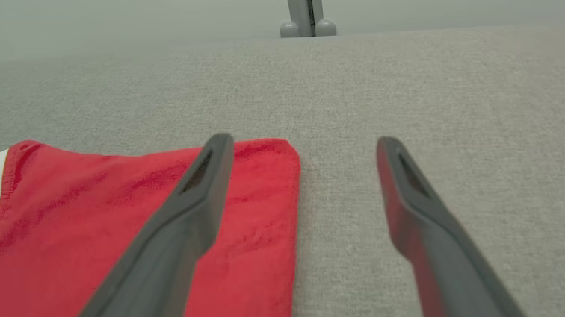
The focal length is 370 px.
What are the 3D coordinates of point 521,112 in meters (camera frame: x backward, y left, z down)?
(-0.257, -0.178, -0.034)

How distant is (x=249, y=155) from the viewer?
0.768 ft

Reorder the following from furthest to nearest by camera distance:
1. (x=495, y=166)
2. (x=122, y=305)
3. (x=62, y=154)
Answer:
(x=62, y=154) > (x=495, y=166) > (x=122, y=305)

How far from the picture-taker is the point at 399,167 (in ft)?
0.306

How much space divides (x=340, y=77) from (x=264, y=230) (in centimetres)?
17.7

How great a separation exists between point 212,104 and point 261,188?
13.6 centimetres

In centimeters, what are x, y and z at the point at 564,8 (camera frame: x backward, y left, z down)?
(-55.5, -47.5, -25.2)

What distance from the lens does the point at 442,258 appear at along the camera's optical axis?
2.78 inches

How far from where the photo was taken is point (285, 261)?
192 millimetres

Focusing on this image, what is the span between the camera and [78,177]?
23.9 centimetres

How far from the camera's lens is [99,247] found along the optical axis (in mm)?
215

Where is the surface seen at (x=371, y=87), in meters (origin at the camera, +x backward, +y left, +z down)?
(-0.307, -0.076, -0.061)

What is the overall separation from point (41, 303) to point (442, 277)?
220 mm

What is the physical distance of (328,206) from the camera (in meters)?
0.229

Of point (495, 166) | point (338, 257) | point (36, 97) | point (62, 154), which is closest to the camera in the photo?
point (338, 257)

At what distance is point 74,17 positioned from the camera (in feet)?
2.532

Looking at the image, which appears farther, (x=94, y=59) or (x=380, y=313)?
(x=94, y=59)

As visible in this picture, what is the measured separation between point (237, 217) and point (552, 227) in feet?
0.578

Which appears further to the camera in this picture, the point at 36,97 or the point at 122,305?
the point at 36,97

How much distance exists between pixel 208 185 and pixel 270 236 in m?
0.119

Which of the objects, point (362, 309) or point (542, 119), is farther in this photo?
point (542, 119)

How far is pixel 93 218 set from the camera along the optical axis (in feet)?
0.739

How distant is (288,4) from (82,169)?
1.725 ft
